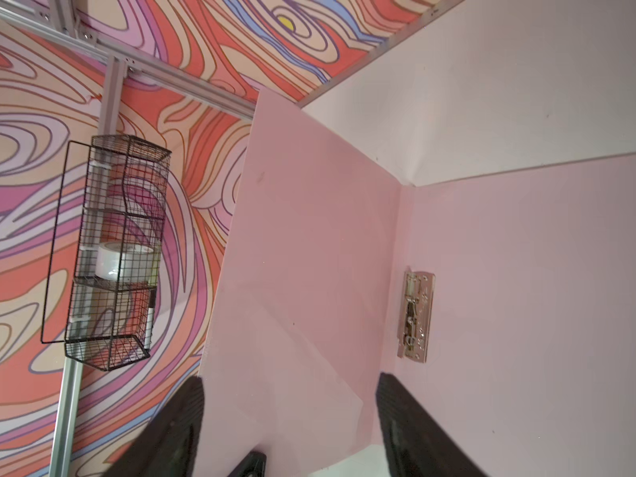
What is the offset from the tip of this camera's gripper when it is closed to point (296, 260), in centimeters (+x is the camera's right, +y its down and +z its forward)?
(-0.9, -3.0, 15.9)

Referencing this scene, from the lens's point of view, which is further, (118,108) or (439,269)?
(118,108)

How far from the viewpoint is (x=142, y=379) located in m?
0.556

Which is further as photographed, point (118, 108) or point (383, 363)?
point (118, 108)

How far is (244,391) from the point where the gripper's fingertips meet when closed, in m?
0.152

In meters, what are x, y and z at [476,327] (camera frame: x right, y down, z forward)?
(0.162, 0.087, 0.300)

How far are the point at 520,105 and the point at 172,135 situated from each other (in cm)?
62.4

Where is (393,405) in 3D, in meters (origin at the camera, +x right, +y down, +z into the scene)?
(0.022, 0.047, 0.084)

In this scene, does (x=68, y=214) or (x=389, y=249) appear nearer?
(x=389, y=249)

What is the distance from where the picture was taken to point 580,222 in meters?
0.253

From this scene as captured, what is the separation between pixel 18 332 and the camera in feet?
1.383

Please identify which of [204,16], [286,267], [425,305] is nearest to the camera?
[286,267]

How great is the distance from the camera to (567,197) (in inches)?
10.26

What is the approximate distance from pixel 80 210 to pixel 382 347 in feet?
1.940

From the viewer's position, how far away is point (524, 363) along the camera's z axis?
0.268 meters

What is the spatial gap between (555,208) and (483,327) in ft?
0.401

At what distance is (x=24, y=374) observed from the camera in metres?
0.429

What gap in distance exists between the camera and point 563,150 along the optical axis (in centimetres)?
26.6

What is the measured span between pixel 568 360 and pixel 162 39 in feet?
2.415

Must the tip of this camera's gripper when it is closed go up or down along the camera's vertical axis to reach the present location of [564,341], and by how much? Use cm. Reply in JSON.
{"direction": "down", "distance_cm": 3.0}

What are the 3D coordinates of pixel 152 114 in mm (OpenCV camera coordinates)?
(-375, -261, 560)

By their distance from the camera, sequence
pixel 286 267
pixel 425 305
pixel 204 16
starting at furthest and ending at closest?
pixel 204 16 → pixel 425 305 → pixel 286 267

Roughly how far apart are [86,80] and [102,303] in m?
0.418

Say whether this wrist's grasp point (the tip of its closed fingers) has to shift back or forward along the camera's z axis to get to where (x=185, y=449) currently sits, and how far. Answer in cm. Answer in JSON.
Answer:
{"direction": "back", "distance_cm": 1.8}

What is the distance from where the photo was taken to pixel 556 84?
27.7 centimetres

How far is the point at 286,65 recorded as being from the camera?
1.802 feet

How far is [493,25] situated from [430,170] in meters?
0.156
